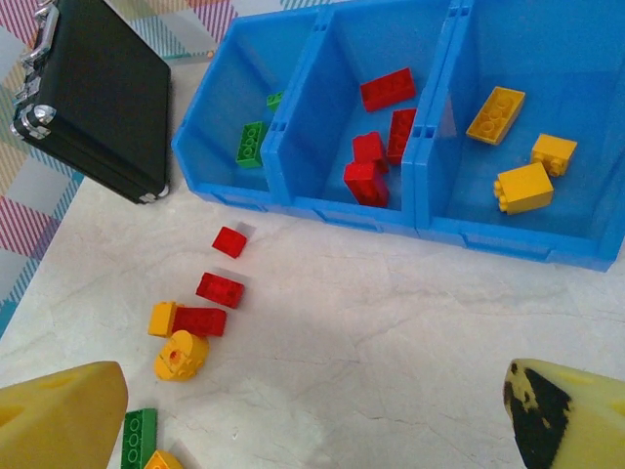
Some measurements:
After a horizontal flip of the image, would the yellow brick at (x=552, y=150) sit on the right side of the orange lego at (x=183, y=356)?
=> No
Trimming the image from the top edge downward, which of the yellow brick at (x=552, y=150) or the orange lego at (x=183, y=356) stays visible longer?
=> The orange lego
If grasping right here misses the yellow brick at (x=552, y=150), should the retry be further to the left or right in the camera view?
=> Right
